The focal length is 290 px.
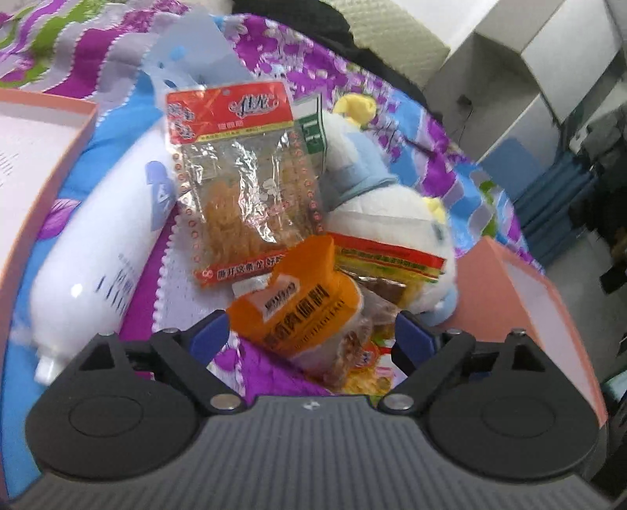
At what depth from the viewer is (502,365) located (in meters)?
0.069

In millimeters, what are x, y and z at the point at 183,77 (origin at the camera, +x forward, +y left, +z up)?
(236, 128, 168)

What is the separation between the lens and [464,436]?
0.044 meters

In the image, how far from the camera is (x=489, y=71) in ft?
5.066

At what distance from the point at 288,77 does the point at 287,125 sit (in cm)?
18.1

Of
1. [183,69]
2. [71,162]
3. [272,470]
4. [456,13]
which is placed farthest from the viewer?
[456,13]

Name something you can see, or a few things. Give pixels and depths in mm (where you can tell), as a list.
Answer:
- white bottle [102, 267]: 122 mm
- plush toy [384, 208]: 221 mm
- shallow pink lid [35, 165]
- orange packet [302, 302]: 168 mm

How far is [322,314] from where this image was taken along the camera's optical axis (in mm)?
165

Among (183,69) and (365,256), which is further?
(183,69)

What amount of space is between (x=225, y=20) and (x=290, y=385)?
0.470 meters

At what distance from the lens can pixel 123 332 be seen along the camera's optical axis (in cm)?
14.6

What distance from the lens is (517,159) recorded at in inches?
55.57

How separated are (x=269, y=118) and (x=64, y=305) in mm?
200

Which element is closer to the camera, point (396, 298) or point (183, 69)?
point (396, 298)

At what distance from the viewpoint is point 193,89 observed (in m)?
0.199

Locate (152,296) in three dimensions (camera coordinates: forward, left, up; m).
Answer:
(0.172, 0.107, -0.033)

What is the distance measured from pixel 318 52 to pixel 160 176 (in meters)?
0.342

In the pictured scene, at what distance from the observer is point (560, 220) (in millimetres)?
1651
